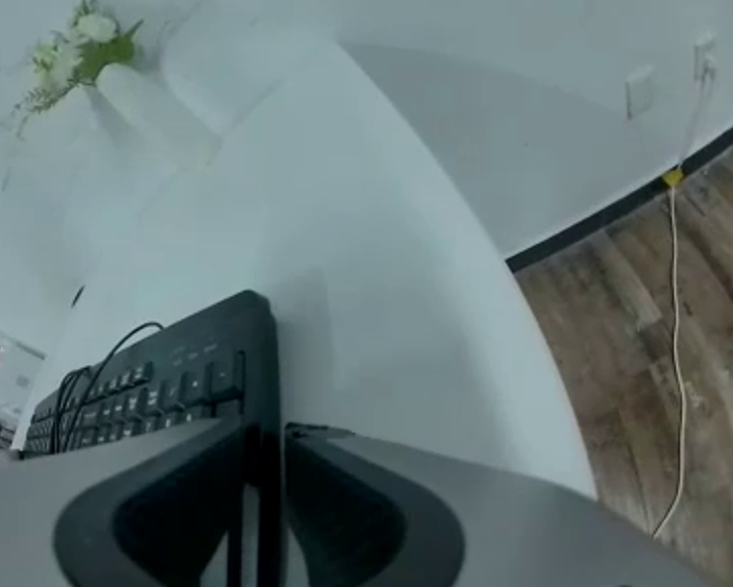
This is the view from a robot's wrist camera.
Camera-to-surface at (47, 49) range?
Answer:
I'd estimate 17.5 cm.
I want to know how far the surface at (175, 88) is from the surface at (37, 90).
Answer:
Around 20.8 cm, point to point.
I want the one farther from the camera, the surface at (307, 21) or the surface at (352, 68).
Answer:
The farther one is the surface at (307, 21).
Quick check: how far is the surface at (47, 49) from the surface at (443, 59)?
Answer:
That's roughly 55.7 cm.
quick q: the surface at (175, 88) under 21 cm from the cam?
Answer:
No.
